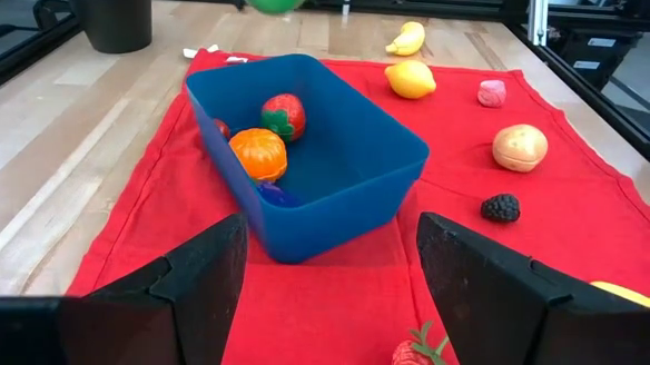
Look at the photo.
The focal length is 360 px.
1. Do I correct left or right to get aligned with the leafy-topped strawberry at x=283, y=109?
Left.
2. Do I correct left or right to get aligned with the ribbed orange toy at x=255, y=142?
Left.
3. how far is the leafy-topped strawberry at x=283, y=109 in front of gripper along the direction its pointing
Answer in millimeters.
225 millimeters.
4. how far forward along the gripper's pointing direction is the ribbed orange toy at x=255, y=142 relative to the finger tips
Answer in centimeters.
17.7 centimeters.
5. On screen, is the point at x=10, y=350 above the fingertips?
No.
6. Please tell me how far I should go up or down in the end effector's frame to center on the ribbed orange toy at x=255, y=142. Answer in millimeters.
23 millimeters down.
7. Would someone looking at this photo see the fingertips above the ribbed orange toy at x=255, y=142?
No.
